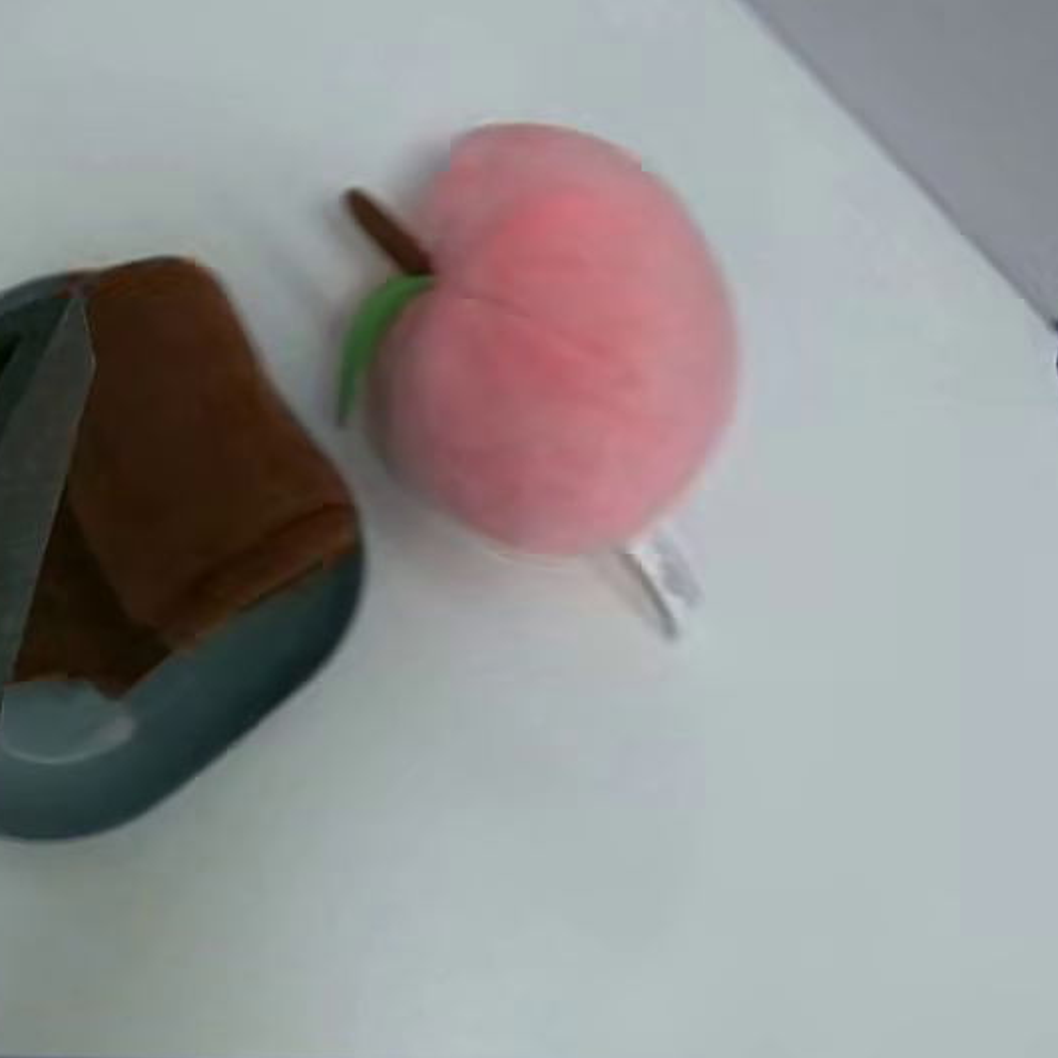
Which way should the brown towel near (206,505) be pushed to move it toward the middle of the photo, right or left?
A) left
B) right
B)
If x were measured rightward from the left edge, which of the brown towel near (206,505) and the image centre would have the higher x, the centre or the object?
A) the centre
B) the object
A)
